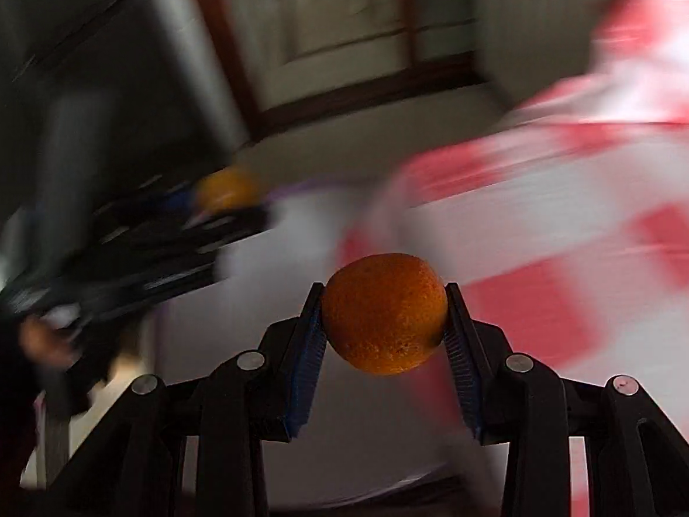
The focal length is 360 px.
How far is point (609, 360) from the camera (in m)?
0.133
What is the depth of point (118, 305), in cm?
13.5
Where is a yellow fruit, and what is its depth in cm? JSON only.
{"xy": [383, 307], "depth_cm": 9.8}
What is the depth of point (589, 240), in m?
0.177
